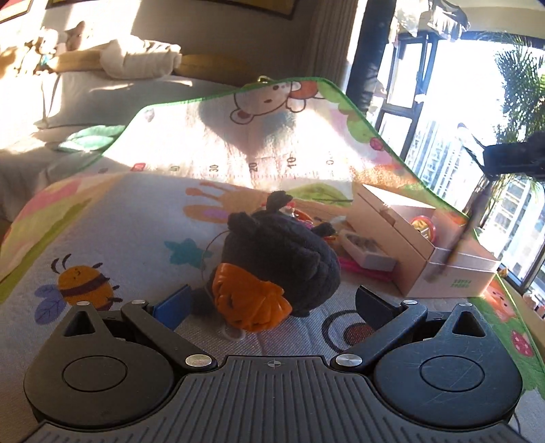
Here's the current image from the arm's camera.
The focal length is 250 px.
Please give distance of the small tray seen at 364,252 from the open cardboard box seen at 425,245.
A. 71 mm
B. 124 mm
A.
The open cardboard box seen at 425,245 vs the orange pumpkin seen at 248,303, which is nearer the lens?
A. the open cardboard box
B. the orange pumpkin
B.
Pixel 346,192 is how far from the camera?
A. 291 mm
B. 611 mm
B.
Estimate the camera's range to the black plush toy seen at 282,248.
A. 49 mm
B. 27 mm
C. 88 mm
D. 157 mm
D.
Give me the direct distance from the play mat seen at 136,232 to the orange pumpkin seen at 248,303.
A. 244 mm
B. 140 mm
B.
